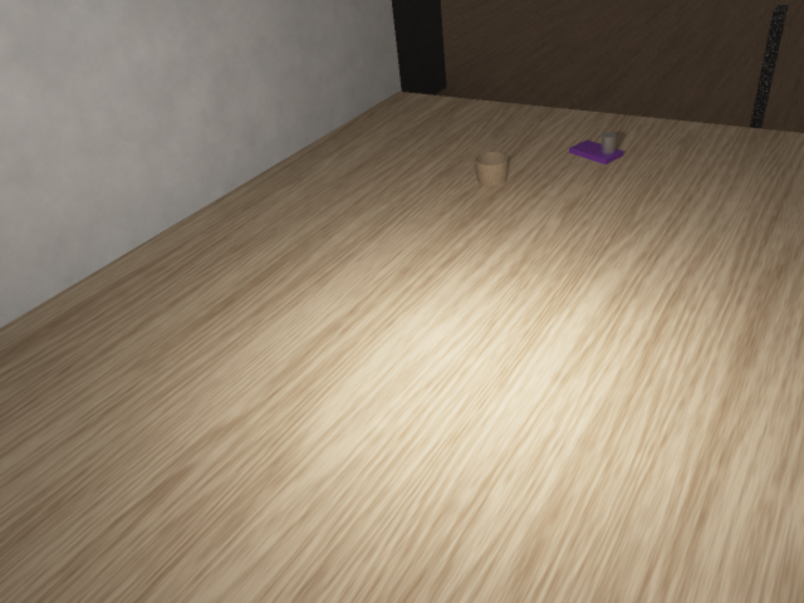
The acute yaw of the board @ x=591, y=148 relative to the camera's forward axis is 33 degrees.
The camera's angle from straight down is 55 degrees.
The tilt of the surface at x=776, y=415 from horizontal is 0 degrees.
